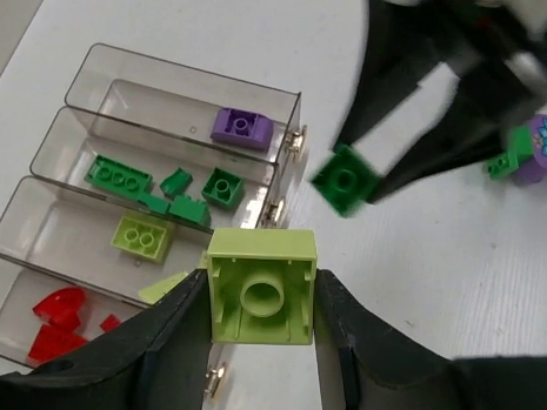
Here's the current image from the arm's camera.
- depth from camera for pixel (525, 176)
- 46.9 centimeters
- Camera-to-pixel (484, 196) range?
- 48.0 centimeters
- Estimate the real-world distance between pixel (238, 375) and pixel (289, 280).
- 31.0 centimeters
- Please compare pixel (238, 375) and pixel (289, 280) and say which is nearer to the camera.
- Pixel (289, 280)
- Which is at less depth: pixel (351, 375) or pixel (313, 133)?
- Pixel (351, 375)
- How far do you reckon pixel (313, 133) is from pixel (351, 375)?
- 45.0 centimeters
- I need the actual distance from pixel (484, 196) to pixel (73, 112), not the on-screen one.
- 43.1 centimeters
